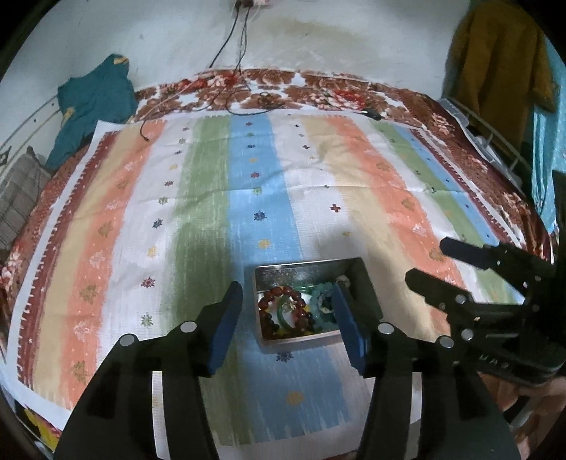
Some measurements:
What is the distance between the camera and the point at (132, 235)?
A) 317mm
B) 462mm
A)
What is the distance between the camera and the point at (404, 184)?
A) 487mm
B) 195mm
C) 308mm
A)
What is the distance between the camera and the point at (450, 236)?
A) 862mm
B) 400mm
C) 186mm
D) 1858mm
B)
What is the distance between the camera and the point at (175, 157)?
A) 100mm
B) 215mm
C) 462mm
C)
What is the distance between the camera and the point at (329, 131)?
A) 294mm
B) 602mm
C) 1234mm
B)
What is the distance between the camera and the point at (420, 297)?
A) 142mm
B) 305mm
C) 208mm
B)
